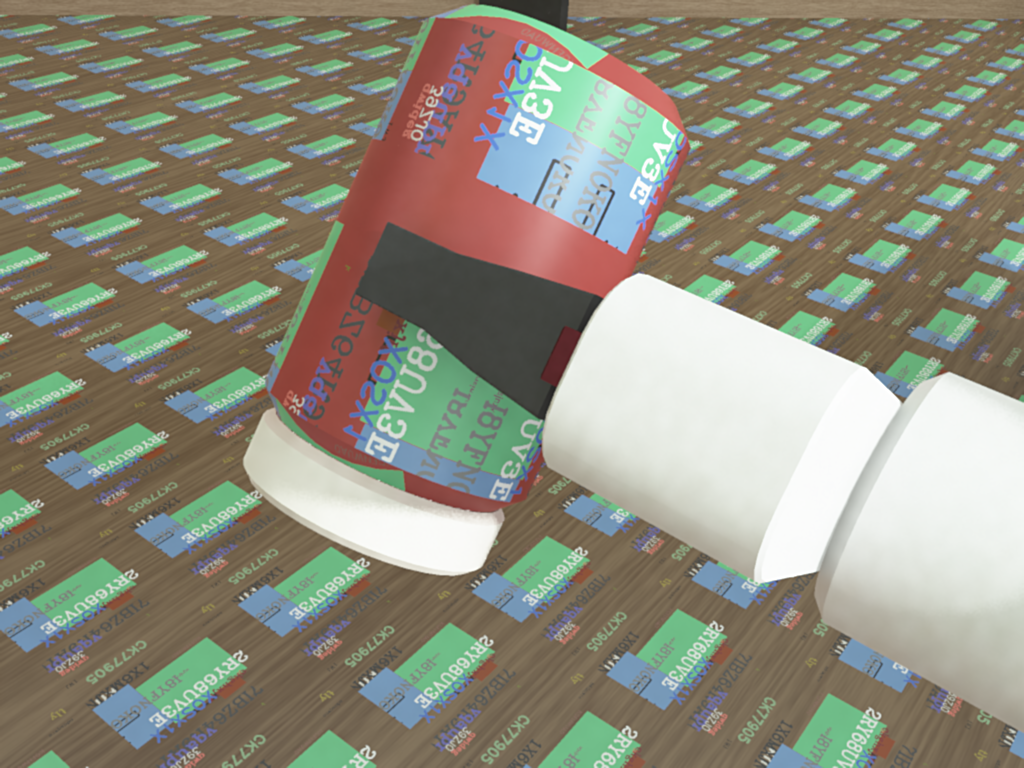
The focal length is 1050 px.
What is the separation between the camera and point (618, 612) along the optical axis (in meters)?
1.18

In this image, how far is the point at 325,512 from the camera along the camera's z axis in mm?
210

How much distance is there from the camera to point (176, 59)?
2.64 metres

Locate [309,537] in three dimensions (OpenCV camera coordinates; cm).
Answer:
(-24.2, 18.3, 125.2)

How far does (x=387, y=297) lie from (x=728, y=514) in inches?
3.34

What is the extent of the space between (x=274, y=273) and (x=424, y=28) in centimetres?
160.5

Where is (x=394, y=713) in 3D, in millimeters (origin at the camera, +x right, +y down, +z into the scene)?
(-118, 330, 1052)

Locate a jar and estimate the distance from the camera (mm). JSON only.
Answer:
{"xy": [489, 184], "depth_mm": 201}

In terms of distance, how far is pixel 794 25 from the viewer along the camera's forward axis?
3.24m

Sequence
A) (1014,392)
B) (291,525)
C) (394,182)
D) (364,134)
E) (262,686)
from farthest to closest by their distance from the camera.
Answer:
(364,134) → (1014,392) → (291,525) → (262,686) → (394,182)

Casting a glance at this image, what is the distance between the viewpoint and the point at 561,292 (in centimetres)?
16.3

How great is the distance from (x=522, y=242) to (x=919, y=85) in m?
2.94

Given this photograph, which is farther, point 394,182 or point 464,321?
point 394,182

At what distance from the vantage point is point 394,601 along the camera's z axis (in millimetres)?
1176

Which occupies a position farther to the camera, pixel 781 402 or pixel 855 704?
pixel 855 704

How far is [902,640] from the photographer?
171 millimetres

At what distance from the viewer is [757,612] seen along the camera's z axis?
3.920ft

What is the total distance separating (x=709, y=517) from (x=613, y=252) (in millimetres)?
89
